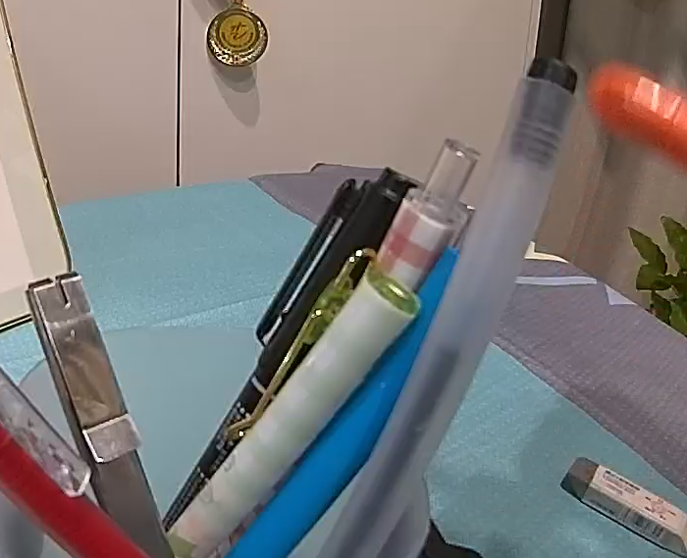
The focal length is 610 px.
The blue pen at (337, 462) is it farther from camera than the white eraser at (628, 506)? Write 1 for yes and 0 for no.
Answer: 0
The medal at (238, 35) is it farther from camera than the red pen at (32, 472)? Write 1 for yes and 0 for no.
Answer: 1
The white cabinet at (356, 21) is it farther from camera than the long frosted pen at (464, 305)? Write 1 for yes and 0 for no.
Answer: 1
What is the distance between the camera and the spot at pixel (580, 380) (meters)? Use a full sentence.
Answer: The spot at pixel (580, 380) appears at a camera distance of 0.303 meters.
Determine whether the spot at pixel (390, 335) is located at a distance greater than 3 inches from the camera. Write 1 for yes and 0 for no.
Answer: 1
